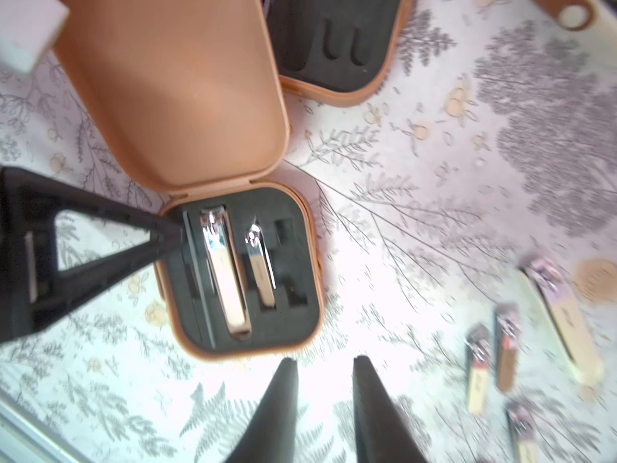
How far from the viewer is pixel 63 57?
0.134 meters

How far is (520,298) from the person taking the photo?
6.61 inches

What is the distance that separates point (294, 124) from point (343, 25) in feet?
0.197

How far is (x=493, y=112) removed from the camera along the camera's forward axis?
6.18 inches

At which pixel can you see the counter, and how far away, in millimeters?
(398, 180), 169 millimeters

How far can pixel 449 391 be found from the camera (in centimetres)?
18.2

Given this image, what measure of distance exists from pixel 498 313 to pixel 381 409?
0.150m

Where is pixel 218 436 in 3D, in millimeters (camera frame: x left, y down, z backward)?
(71, 153, -214)

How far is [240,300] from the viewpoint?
0.182 m

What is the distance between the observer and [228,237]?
17.5cm

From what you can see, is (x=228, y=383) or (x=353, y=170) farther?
(x=228, y=383)

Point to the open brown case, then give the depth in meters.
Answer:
(298, 325), 0.179 meters

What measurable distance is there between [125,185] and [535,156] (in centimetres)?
28.2

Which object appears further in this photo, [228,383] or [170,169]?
[228,383]

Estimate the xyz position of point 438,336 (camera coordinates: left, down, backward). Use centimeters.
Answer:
(-9.2, 6.9, -17.9)

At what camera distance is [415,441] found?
0.626ft

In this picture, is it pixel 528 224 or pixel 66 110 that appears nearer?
pixel 528 224

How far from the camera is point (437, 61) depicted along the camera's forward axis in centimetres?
15.7

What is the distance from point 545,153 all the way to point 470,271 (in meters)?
0.084
